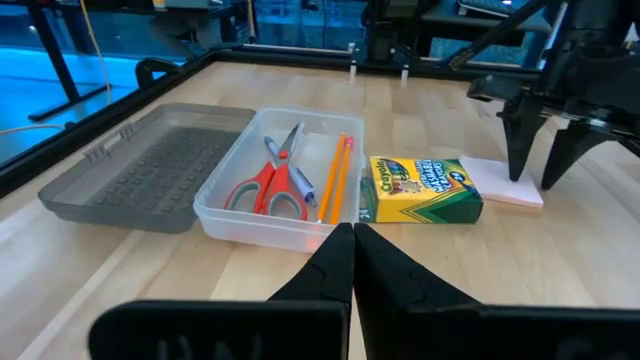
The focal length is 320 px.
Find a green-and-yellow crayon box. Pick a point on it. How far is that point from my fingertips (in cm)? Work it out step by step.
Where the fingertips would meet: at (352, 240), depth ≈ 11.0 cm
Green-and-yellow crayon box: at (414, 190), depth ≈ 30.1 cm
Ahead = object depth − fingertip depth = 30.1 − 11.0 = 19.1 cm
Right of the fingertips ≈ 7.5 cm
Down from the fingertips ≈ -1.2 cm
Straight-line distance = √(ahead² + right² + down²) = √(19.1² + 7.5² + (-1.2)²) = 20.6 cm
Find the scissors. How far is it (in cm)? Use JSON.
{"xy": [270, 183], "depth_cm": 32.3}
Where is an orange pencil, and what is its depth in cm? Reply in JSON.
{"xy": [336, 208], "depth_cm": 29.9}
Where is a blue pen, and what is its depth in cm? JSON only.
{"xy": [301, 181], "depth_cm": 32.0}
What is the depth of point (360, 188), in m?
0.33
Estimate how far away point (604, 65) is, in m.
0.28
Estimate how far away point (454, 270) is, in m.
0.26
